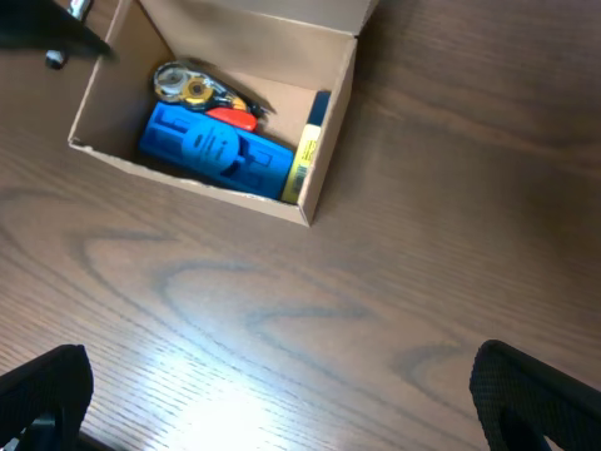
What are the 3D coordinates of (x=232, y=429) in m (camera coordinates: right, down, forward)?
(-0.062, 0.182, 0.360)

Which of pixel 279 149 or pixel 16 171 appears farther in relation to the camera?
pixel 16 171

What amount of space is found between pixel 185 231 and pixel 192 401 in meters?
0.158

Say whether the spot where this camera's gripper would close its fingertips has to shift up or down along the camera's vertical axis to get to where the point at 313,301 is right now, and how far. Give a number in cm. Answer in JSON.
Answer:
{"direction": "down", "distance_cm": 3.4}

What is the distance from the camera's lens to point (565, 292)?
0.357m

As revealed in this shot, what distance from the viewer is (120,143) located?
14.42 inches

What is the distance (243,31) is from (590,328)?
0.380 meters

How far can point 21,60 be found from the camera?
0.428m

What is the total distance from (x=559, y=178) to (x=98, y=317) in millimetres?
445

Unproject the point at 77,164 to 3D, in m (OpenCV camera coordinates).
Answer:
(-0.232, -0.063, 0.406)

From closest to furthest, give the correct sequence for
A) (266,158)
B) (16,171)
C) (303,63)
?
(303,63)
(266,158)
(16,171)

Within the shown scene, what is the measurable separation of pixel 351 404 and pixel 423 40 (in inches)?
13.59

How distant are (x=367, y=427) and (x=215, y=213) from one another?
0.770ft

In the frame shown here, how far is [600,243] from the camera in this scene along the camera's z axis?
1.184 feet

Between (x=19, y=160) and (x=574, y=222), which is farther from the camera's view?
(x=19, y=160)

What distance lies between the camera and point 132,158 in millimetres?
392

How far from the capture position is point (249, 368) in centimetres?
36.6

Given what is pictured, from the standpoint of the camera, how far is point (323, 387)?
1.180 ft

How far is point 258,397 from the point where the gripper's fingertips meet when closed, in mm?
295

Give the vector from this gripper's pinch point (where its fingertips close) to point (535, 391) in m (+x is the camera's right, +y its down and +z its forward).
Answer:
(0.048, -0.005, -0.020)

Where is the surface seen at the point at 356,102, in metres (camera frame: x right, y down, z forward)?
(0.053, -0.119, 0.394)

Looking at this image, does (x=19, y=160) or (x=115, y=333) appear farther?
(x=19, y=160)

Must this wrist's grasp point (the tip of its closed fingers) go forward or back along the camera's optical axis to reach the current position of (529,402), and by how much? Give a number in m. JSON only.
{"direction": "back", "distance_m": 0.019}

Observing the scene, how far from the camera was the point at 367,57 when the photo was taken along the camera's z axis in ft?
1.313

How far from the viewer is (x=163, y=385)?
0.370 m

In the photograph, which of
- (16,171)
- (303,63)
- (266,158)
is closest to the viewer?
(303,63)

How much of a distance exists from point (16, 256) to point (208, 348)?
0.223 m
